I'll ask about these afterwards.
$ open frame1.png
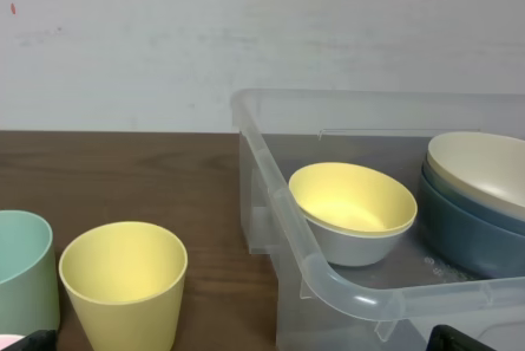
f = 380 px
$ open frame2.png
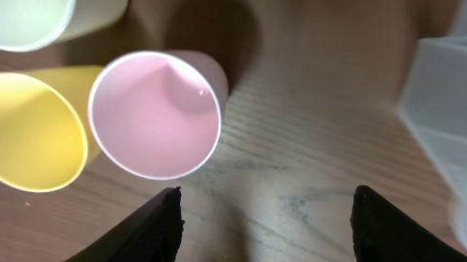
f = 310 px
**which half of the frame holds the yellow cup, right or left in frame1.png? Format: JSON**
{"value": "left"}

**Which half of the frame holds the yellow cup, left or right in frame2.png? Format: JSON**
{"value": "left"}

